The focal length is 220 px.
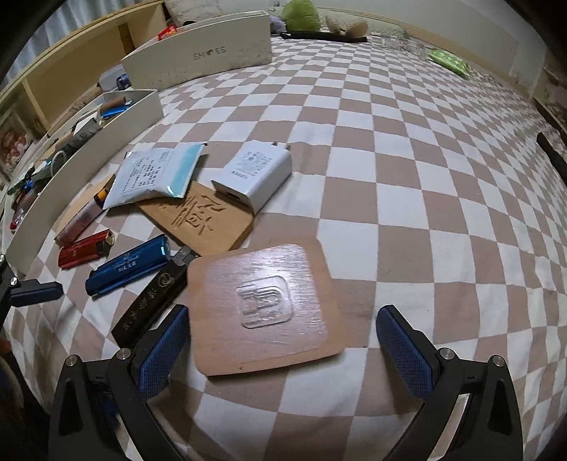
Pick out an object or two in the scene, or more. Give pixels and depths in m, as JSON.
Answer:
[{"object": "wooden coaster", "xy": [262, 305], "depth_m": 0.098}]

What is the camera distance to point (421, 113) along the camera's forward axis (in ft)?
0.677

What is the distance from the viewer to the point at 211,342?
9.1 cm

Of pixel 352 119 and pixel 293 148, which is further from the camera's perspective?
pixel 352 119

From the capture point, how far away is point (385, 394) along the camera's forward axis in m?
0.082

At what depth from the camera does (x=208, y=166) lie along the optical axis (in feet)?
0.540

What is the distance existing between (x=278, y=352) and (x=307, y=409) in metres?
0.034

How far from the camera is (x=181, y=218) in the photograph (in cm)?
13.3

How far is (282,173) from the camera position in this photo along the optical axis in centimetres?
14.1

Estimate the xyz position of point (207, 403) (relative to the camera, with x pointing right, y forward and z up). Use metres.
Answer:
(-0.039, 0.085, -0.079)

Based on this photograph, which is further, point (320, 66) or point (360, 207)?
point (320, 66)

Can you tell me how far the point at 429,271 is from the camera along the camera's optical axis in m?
0.112

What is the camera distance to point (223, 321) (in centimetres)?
9.5

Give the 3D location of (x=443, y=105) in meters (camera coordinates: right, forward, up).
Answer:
(0.252, 0.229, 0.221)

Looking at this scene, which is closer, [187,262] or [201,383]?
[201,383]

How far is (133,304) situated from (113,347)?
36 mm

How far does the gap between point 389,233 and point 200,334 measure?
120mm

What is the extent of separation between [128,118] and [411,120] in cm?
34.1
